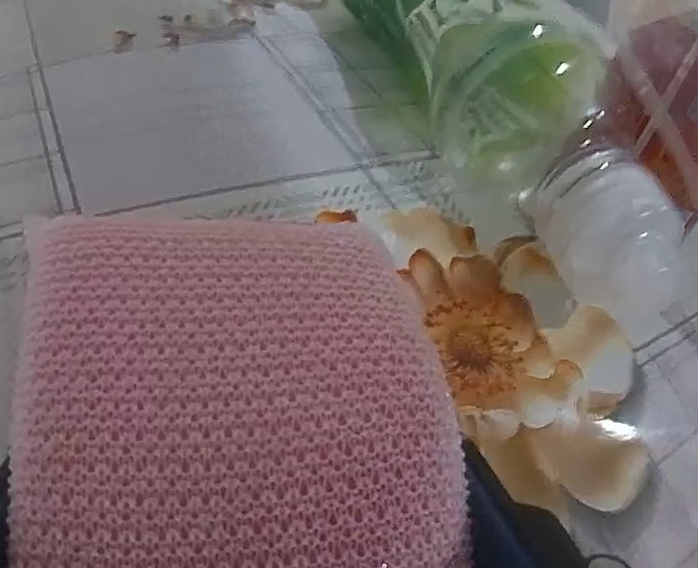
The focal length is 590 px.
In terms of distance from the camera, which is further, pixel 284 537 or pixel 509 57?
pixel 509 57

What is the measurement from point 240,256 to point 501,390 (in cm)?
8.1

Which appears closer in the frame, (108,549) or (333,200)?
(108,549)

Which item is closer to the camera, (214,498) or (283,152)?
(214,498)

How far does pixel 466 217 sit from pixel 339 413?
11.7cm

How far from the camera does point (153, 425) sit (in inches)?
3.29

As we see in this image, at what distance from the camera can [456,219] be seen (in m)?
0.192

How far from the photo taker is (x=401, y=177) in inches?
7.84

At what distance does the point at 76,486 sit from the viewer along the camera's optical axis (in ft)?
0.248

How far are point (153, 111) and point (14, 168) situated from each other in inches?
2.15

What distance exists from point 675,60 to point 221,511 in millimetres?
200

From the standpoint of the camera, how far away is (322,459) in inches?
3.45

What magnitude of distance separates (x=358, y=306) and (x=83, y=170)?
4.25 inches

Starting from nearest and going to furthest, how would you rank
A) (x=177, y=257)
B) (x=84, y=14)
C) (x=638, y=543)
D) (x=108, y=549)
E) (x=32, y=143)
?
(x=108, y=549), (x=177, y=257), (x=638, y=543), (x=32, y=143), (x=84, y=14)

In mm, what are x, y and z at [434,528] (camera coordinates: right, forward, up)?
(15, 89, -39)

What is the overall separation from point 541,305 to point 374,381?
0.097 metres

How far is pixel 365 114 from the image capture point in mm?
221

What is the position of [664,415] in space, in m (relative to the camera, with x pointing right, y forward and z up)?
(0.100, 0.162, -0.039)

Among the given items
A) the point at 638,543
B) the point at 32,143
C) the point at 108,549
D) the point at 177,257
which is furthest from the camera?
the point at 32,143

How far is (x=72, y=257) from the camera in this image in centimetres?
9.7

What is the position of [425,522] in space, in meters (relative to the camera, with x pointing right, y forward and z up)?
(0.013, 0.089, -0.037)

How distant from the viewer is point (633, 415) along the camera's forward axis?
0.522 ft

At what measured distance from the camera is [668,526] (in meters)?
0.137
